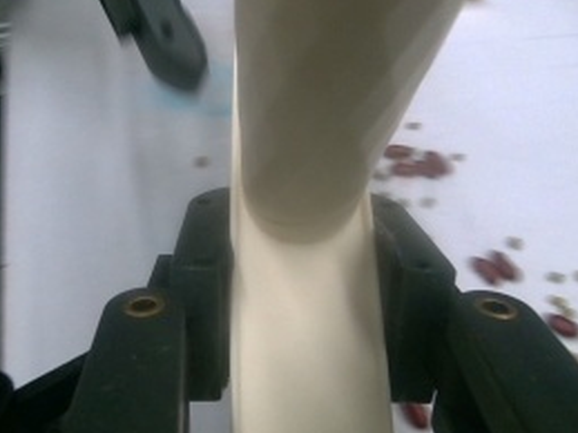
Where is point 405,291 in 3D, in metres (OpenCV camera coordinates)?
(0.019, 0.012, 0.081)

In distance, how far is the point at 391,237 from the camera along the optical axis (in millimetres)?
90

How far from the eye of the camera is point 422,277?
8.0 cm

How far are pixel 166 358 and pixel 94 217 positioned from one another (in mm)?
171

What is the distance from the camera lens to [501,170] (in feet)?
0.905

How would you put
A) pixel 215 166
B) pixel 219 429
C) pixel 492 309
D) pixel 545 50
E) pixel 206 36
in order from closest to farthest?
pixel 492 309
pixel 219 429
pixel 215 166
pixel 206 36
pixel 545 50

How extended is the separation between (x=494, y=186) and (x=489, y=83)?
0.280 ft

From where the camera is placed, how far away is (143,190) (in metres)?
0.226

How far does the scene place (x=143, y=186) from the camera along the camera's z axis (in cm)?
22.8

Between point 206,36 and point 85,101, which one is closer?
point 85,101

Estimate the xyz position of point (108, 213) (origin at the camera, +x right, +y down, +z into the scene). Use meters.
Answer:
(-0.083, -0.001, 0.217)

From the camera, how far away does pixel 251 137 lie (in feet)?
0.292

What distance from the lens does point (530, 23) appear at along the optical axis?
1.194ft

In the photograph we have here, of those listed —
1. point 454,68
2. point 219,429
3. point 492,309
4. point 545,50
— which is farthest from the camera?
point 545,50

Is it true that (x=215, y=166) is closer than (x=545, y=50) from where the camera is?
Yes

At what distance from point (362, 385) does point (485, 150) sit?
23.4 centimetres

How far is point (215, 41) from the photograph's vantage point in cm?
29.3

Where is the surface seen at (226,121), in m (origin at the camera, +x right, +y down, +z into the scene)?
(-0.034, -0.051, 0.259)

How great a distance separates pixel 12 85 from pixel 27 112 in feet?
0.073

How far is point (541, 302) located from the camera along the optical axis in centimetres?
23.4

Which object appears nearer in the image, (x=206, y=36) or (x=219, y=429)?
(x=219, y=429)

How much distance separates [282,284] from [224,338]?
0.015 m
